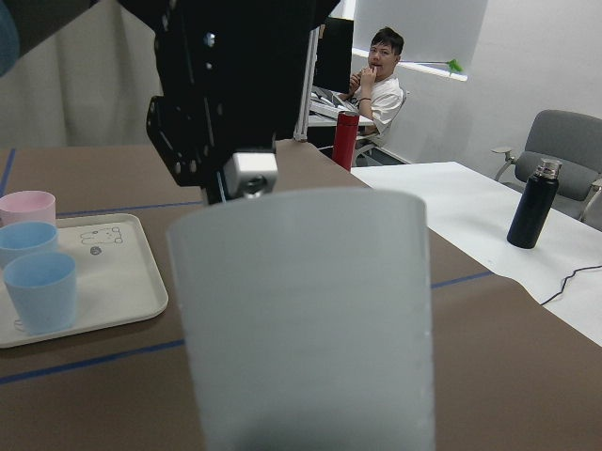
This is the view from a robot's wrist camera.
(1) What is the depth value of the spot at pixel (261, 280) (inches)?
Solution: Close to 5.6in.
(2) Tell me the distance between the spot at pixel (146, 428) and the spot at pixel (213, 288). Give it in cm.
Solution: roughly 36.2cm
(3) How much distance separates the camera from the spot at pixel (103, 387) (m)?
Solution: Around 0.474m.
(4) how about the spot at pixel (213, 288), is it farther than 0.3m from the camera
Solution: nope
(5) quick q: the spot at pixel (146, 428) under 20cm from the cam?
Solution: nope
